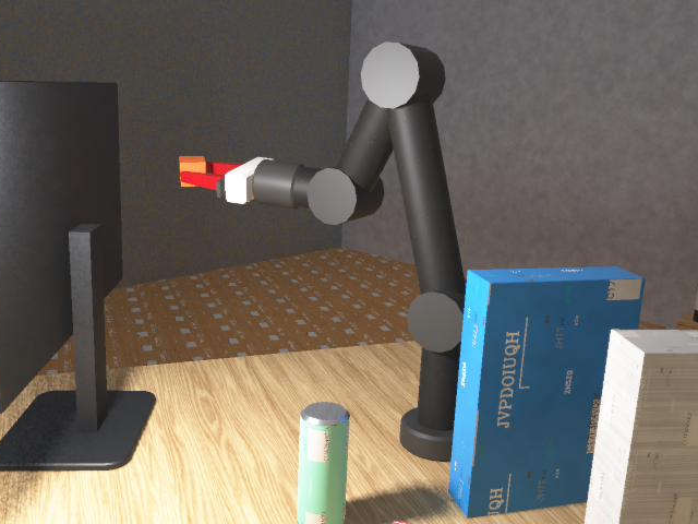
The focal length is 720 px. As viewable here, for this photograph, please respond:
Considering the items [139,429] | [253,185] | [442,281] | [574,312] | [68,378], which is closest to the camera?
[574,312]

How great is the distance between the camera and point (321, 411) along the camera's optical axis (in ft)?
2.526

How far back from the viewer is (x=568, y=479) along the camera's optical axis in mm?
843

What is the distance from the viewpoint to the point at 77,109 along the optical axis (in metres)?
0.929

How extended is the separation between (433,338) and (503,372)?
0.481 ft

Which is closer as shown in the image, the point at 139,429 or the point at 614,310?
the point at 614,310

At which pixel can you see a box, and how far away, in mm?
(533, 383), 797 mm

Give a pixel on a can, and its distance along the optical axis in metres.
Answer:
(323, 463), 0.756 metres

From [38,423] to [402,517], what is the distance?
0.514 metres

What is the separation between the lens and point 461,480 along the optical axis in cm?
82.9

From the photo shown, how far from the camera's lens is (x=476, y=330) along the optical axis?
2.574ft

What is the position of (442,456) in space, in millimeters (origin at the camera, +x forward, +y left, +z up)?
(936, -122, -255)

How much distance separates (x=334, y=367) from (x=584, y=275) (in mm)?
558

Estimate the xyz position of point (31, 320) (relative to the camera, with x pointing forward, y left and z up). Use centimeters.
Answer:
(78.2, 34.0, -6.3)

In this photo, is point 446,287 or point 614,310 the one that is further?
point 446,287

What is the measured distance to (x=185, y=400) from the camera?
109.5cm

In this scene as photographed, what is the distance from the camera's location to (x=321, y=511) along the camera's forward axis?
76.9 cm

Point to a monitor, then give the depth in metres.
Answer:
(52,268), 0.848 metres

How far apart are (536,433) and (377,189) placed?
413 mm

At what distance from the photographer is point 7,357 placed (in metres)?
0.719
